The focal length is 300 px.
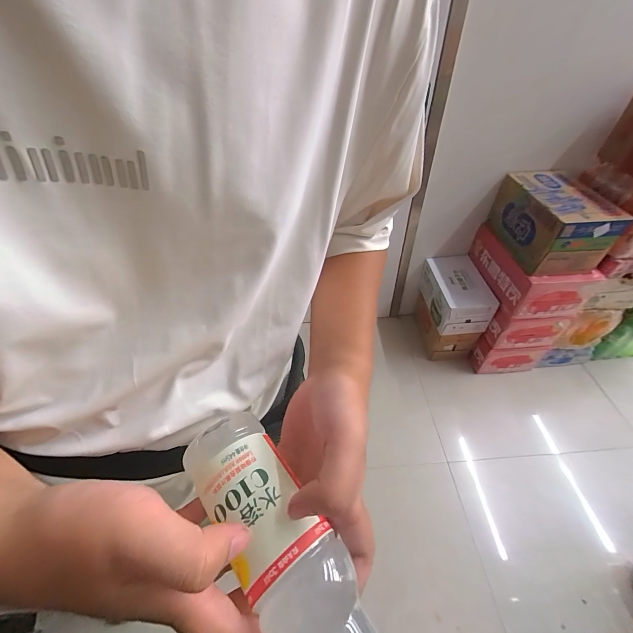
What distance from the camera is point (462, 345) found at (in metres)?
1.45

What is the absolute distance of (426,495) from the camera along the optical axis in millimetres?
1231

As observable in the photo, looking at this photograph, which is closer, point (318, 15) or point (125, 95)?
point (125, 95)

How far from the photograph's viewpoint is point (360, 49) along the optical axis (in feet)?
0.59

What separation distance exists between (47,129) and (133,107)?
0.115ft

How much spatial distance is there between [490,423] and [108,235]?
1.65 metres

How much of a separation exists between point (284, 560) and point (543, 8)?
68.33 inches

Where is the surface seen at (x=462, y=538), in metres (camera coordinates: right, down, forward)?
(0.526, 0.799, 1.076)

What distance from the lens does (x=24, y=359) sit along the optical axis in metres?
0.17

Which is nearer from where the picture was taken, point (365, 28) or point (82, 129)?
point (82, 129)

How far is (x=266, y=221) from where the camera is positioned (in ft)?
0.62

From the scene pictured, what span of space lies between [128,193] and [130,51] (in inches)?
2.26

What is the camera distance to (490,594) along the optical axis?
958 millimetres

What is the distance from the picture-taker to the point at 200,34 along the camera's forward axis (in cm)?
12.7

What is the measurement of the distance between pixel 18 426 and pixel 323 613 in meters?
0.22

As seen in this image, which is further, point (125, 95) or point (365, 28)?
point (365, 28)

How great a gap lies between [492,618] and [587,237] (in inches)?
48.29

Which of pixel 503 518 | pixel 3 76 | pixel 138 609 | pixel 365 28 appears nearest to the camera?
pixel 3 76

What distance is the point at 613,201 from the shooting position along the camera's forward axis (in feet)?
3.33

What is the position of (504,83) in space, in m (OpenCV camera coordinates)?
(0.754, -0.937, 1.201)

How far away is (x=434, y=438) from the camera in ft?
4.21

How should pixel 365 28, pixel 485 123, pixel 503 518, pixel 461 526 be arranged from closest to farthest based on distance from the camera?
1. pixel 365 28
2. pixel 461 526
3. pixel 485 123
4. pixel 503 518

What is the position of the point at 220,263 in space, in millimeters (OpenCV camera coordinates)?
(-64, -36, 199)
